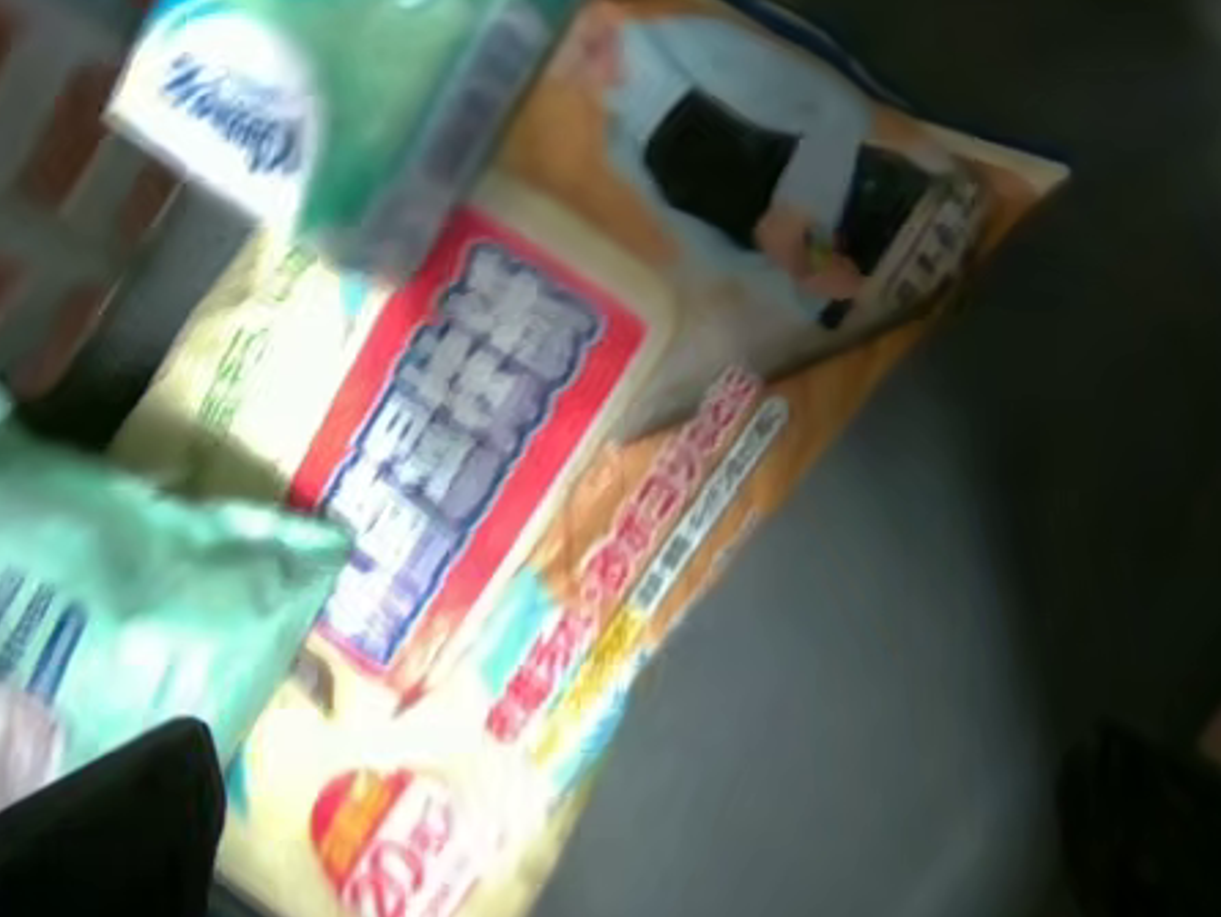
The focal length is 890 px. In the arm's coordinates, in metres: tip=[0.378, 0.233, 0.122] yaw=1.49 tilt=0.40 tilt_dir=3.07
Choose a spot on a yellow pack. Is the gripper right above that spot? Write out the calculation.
Yellow pack: pixel (652, 485)
Spot straight below the gripper: (626, 627)
Offset right in the image ≈ 0.004 m
Offset up in the image ≈ 0.025 m
Image right, in the arm's axes = (cos(yaw), sin(yaw)) = (cos(1.49), sin(1.49)) = (0.081, 0.997)
Image up, in the arm's axes = (-sin(yaw), cos(yaw)) = (-0.997, 0.081)
Move = offset right × image right + offset up × image up = 0.004 × (0.081, 0.997) + 0.025 × (-0.997, 0.081) = (-0.025, 0.006) m
New position = tip + move = (0.378, 0.233) + (-0.025, 0.006) = (0.353, 0.239) m
Distance to move = √((-0.025)² + 0.006²) = 0.026 m
Lined up (within 0.02 m)? 0.026 ≥ 0.02, so no
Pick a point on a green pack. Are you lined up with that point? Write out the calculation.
Green pack: pixel (50, 595)
Spot straight below the gripper: (626, 627)
Offset right in the image ≈ -0.098 m
Offset up in the image ≈ 0.006 m
Image right, in the arm's axes = (cos(yaw), sin(yaw)) = (cos(1.49), sin(1.49)) = (0.081, 0.997)
Image up, in the arm's axes = (-sin(yaw), cos(yaw)) = (-0.997, 0.081)
Move = offset right × image right + offset up × image up = -0.098 × (0.081, 0.997) + 0.006 × (-0.997, 0.081) = (-0.014, -0.097) m
New position = tip + move = (0.378, 0.233) + (-0.014, -0.097) = (0.364, 0.136) m
Distance to move = √((-0.014)² + (-0.097)²) = 0.098 m
Lined up (within 0.02 m)? 0.098 ≥ 0.02, so no
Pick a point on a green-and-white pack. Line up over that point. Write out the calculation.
Green-and-white pack: pixel (297, 75)
Spot straight below the gripper: (626, 627)
Offset right in the image ≈ -0.046 m
Offset up in the image ≈ 0.085 m
Image right, in the arm's axes = (cos(yaw), sin(yaw)) = (cos(1.49), sin(1.49)) = (0.081, 0.997)
Image up, in the arm's axes = (-sin(yaw), cos(yaw)) = (-0.997, 0.081)
Move = offset right × image right + offset up × image up = -0.046 × (0.081, 0.997) + 0.085 × (-0.997, 0.081) = (-0.088, -0.039) m
New position = tip + move = (0.378, 0.233) + (-0.088, -0.039) = (0.290, 0.194) m
Distance to move = √((-0.088)² + (-0.039)²) = 0.096 m
Lined up already (within 0.02 m)? 0.096 ≥ 0.02, so no
